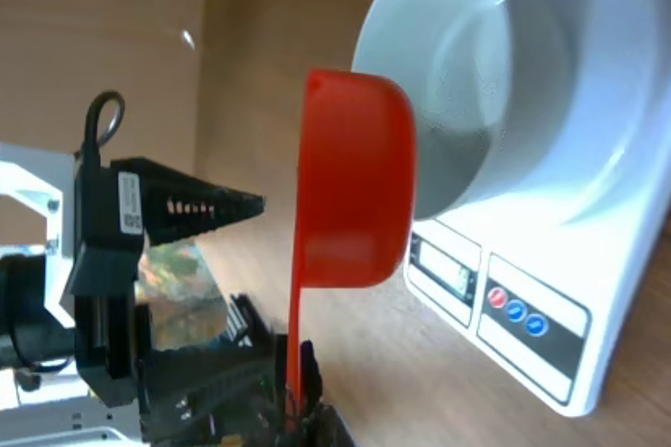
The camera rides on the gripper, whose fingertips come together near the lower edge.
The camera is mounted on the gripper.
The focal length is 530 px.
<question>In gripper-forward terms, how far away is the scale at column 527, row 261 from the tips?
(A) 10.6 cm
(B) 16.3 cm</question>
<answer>B</answer>
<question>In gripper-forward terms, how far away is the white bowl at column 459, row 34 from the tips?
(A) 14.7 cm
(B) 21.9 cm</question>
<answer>B</answer>
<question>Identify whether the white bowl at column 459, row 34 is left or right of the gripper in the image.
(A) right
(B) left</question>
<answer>A</answer>
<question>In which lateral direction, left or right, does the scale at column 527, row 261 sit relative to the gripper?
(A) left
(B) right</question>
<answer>B</answer>
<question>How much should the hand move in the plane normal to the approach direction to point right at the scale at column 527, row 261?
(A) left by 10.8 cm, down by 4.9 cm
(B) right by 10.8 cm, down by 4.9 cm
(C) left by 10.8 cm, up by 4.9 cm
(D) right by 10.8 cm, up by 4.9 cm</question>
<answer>B</answer>
